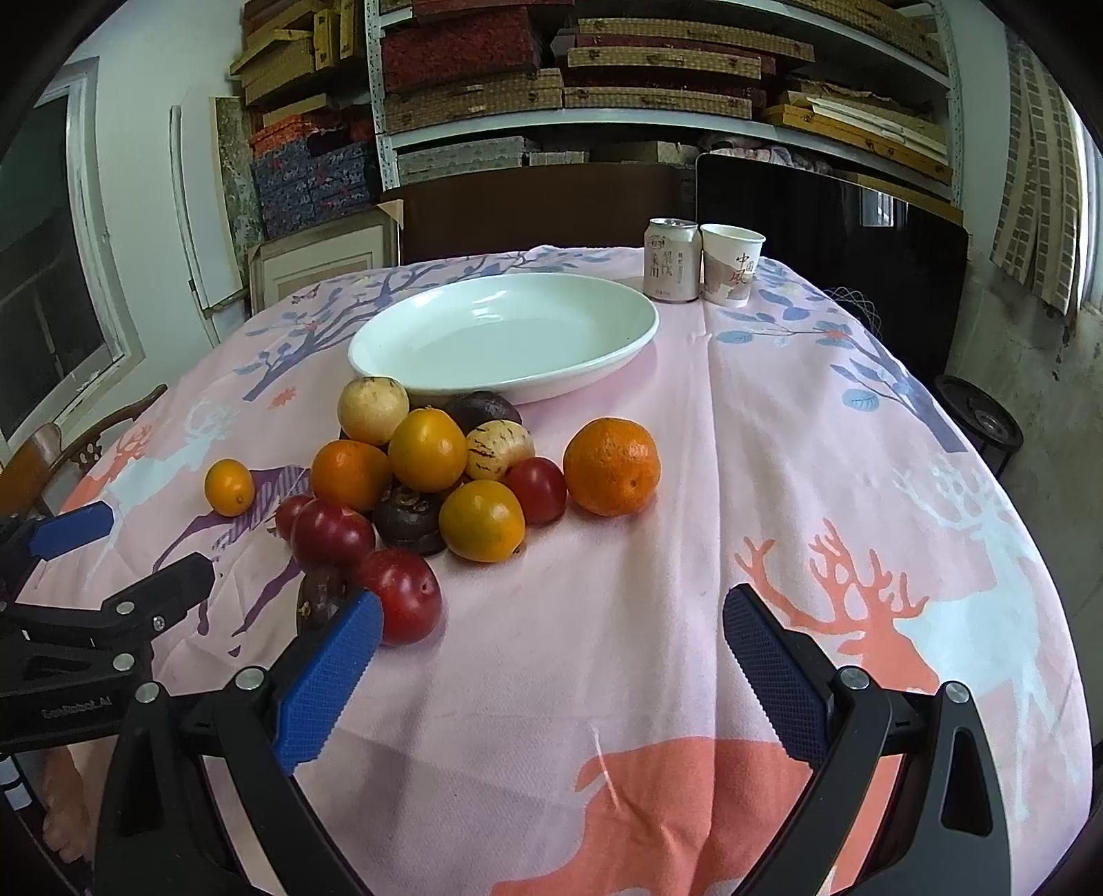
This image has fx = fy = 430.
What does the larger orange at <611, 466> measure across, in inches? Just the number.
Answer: 1.8
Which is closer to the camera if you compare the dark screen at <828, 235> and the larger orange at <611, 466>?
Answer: larger orange
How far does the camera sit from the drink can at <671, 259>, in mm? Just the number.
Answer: 399
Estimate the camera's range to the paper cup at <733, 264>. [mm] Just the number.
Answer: 380
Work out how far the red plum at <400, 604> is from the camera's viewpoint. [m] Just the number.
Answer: 0.144
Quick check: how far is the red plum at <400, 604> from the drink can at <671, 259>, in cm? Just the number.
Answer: 41.5
